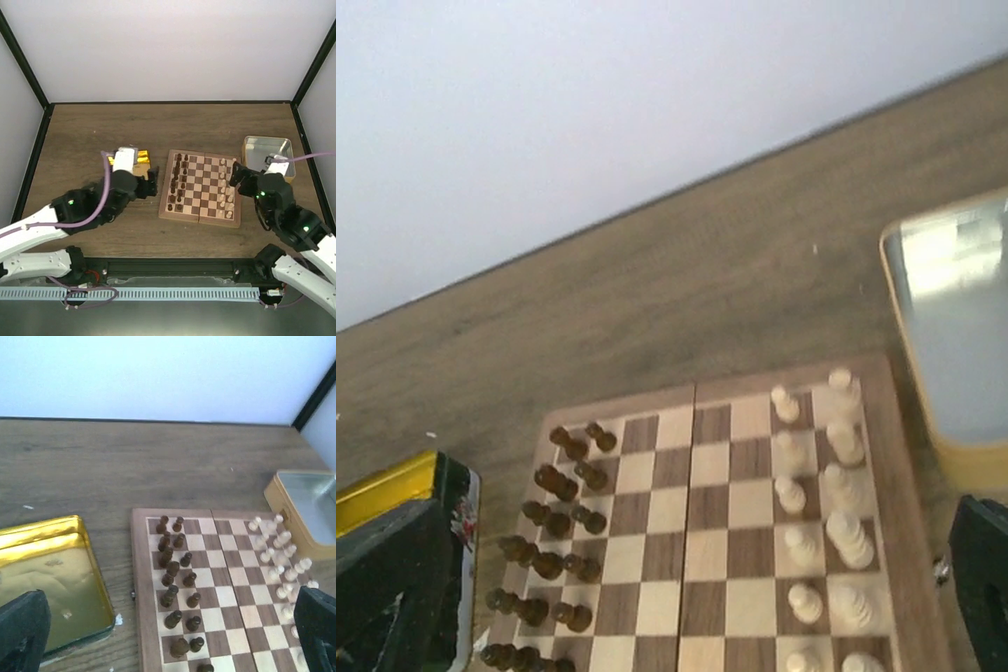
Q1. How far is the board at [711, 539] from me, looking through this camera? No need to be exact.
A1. approx. 34 centimeters

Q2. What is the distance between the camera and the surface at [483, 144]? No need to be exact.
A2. approx. 62 centimeters

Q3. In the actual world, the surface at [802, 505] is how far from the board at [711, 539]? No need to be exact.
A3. approx. 6 centimeters

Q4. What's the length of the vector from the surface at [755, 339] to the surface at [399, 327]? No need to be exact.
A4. approx. 51 centimeters

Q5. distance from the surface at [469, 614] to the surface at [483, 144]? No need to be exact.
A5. approx. 48 centimeters

